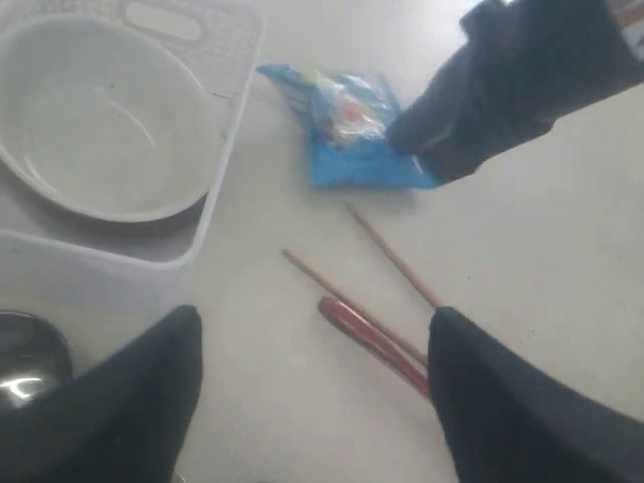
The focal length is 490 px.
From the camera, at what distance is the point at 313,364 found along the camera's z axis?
1.049ft

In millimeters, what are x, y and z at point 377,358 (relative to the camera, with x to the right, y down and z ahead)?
(38, 93, 332)

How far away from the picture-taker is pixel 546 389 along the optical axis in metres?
0.081

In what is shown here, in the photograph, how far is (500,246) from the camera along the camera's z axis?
1.354ft

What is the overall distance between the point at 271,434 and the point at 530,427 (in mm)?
249

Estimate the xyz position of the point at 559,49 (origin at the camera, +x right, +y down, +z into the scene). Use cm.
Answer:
(10.3, -7.3, 21.6)

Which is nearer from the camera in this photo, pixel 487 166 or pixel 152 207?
pixel 152 207

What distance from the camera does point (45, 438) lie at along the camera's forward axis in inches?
2.39

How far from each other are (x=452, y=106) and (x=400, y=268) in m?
0.140

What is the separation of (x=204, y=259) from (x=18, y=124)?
13.5 cm

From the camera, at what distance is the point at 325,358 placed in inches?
12.77

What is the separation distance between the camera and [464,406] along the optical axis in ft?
0.322

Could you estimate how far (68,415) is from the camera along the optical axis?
6.8 cm

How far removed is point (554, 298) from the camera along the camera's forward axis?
1.314ft

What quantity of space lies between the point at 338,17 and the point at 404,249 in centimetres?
27.9

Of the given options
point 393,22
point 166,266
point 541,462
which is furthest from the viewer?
point 393,22

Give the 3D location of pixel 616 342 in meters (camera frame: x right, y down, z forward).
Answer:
(0.233, 0.097, 0.394)

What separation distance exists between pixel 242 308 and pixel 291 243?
0.205 ft

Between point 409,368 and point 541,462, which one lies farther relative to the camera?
point 409,368

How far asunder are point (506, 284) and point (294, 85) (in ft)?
0.752

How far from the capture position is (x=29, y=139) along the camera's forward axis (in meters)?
0.274

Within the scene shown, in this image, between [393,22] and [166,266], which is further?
[393,22]

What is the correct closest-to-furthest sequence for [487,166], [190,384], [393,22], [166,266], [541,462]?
[541,462], [190,384], [166,266], [487,166], [393,22]
